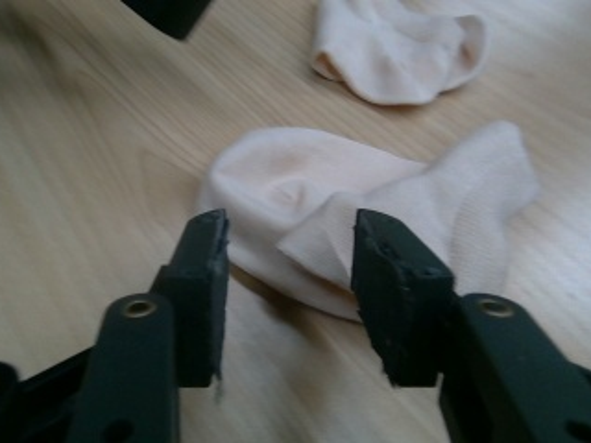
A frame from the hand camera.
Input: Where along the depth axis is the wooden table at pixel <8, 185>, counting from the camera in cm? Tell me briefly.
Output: Close to 12.8cm.
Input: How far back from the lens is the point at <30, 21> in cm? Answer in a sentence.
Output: It's 18.3cm away.
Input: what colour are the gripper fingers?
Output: The gripper fingers are black.
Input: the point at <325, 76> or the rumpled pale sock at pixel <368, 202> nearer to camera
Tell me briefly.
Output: Looks like the rumpled pale sock at pixel <368, 202>.
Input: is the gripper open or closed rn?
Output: It's open.
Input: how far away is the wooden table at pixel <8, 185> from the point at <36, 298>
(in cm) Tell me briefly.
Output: Roughly 4.6cm.
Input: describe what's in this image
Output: A black two-finger gripper is over a wood-grain surface with two rumpled pale fabric items that look like socks, and part of a dark object shows at the top edge.
